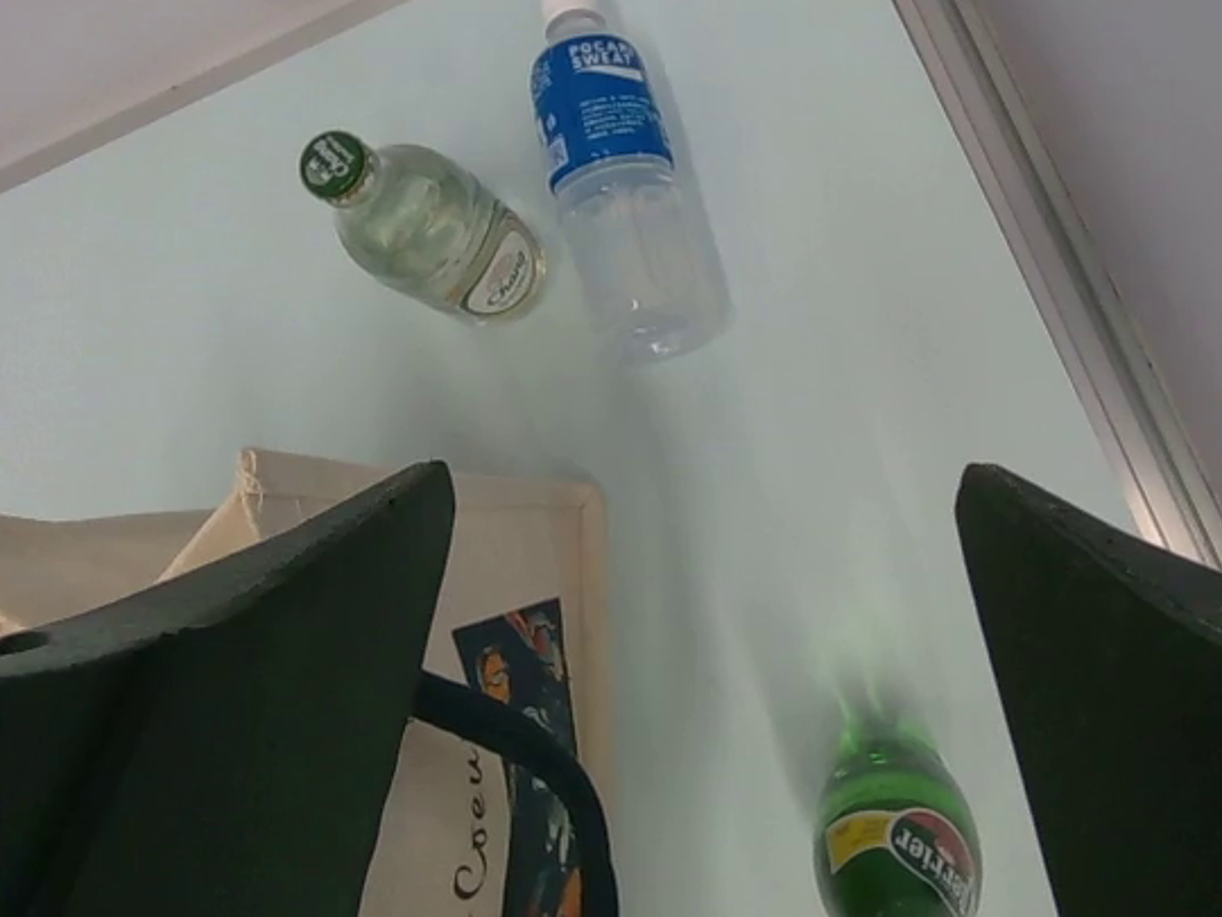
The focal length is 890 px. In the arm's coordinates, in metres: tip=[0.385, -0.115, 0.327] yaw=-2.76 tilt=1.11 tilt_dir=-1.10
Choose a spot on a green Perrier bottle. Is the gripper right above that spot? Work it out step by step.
Green Perrier bottle: at (901, 852)
Where the gripper would land: (812, 540)
Error right in the picture ≈ 0.035 m
Error up in the picture ≈ -0.111 m
Picture right, in the arm's axes = (cos(yaw), sin(yaw)) = (cos(-2.76), sin(-2.76)) = (-0.928, -0.372)
Picture up, in the arm's axes = (-sin(yaw), cos(yaw)) = (0.372, -0.928)
Move = error right × picture right + error up × picture up = 0.035 × (-0.928, -0.372) + (-0.111) × (0.372, -0.928) = (-0.074, 0.090) m
Goal = tip + move = (0.385, -0.115) + (-0.074, 0.090) = (0.311, -0.025) m
Length of the move = √((-0.074)² + 0.090²) = 0.117 m
Lined up (within 0.02 m)? 0.117 ≥ 0.02, so no
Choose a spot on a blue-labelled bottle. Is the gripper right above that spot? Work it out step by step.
Blue-labelled bottle: at (621, 170)
Where the gripper would land: (812, 540)
Error right in the picture ≈ -0.085 m
Error up in the picture ≈ 0.177 m
Picture right, in the arm's axes = (cos(yaw), sin(yaw)) = (cos(-2.76), sin(-2.76)) = (-0.928, -0.372)
Picture up, in the arm's axes = (-sin(yaw), cos(yaw)) = (0.372, -0.928)
Move = error right × picture right + error up × picture up = -0.085 × (-0.928, -0.372) + 0.177 × (0.372, -0.928) = (0.145, -0.133) m
Goal = tip + move = (0.385, -0.115) + (0.145, -0.133) = (0.530, -0.248) m
Length of the move = √(0.145² + (-0.133)²) = 0.197 m
Lined up (within 0.02 m)? 0.197 ≥ 0.02, so no
